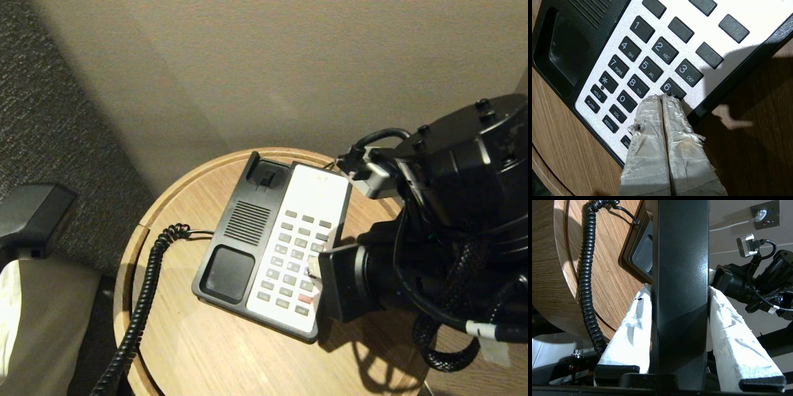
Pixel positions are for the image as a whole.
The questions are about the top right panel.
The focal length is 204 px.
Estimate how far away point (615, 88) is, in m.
0.147
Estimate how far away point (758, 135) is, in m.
0.151
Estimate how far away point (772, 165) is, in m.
0.151
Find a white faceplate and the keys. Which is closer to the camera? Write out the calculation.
White faceplate: at (758, 14), depth: about 9.7 cm
Keys: at (642, 67), depth: about 13.1 cm
Compare the depths: 9.7 < 13.1
Closer to the camera: white faceplate
